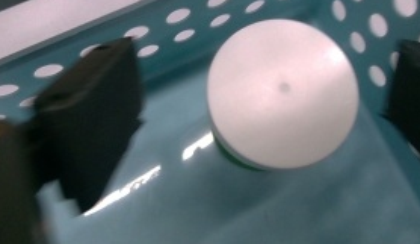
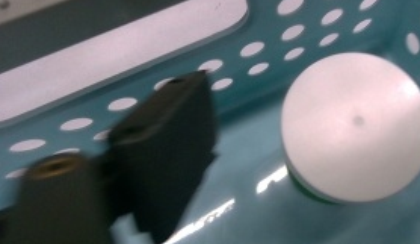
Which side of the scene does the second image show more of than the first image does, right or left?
left
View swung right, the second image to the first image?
yes
